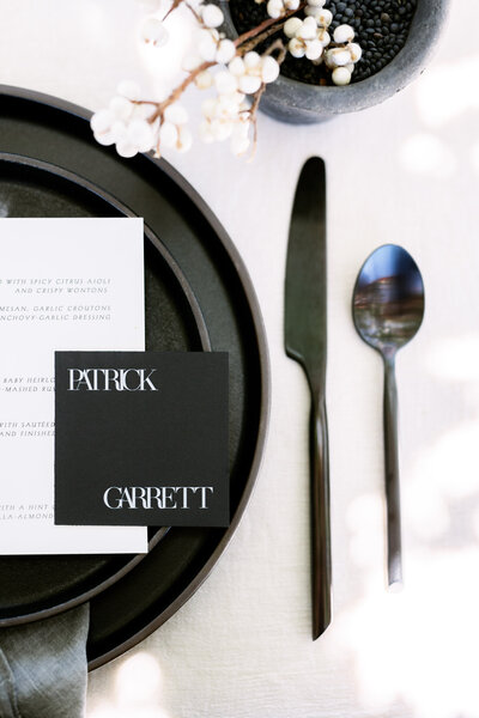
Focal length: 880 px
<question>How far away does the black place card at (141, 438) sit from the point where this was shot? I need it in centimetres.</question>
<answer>41.2 centimetres.</answer>
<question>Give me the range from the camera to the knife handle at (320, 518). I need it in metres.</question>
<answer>0.419 metres.</answer>
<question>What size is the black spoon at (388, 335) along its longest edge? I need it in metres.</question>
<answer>0.166 metres.</answer>
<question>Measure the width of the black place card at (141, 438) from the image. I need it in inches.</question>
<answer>3.8 inches.</answer>
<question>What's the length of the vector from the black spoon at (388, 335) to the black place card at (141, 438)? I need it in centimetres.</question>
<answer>12.9 centimetres.</answer>
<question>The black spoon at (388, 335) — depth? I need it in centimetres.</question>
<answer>43.0 centimetres.</answer>
